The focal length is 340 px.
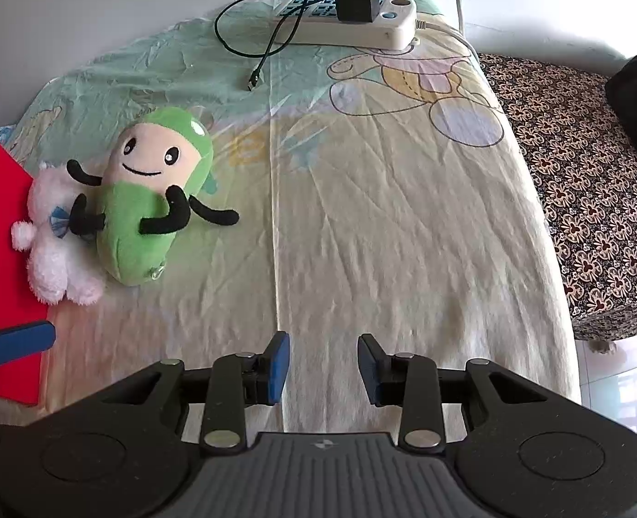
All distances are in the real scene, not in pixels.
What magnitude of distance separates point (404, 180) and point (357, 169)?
3.6 centimetres

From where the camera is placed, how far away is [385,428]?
169 millimetres

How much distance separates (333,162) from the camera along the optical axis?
0.252 m

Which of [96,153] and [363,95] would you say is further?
[96,153]

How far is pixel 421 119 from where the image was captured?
0.260 meters

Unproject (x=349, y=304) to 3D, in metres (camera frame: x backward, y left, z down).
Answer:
(-0.203, -0.018, 0.027)

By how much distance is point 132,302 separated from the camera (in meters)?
0.225

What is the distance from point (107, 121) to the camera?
0.341 metres

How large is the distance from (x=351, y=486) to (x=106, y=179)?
0.230 meters

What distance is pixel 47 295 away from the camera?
0.189 meters

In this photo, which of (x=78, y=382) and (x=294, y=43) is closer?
(x=78, y=382)

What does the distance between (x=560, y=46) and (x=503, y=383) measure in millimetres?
704

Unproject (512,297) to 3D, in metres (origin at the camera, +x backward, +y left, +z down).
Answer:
(-0.188, -0.120, 0.024)

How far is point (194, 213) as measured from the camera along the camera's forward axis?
9.87 inches

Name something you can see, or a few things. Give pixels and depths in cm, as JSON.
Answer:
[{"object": "patterned brown cover", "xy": [600, 197], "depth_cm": 33.7}, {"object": "plush", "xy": [54, 252], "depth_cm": 19.6}]

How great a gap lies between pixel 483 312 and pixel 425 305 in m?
0.037

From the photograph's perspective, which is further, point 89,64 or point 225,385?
point 89,64

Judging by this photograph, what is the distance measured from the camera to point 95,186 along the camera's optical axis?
0.210m
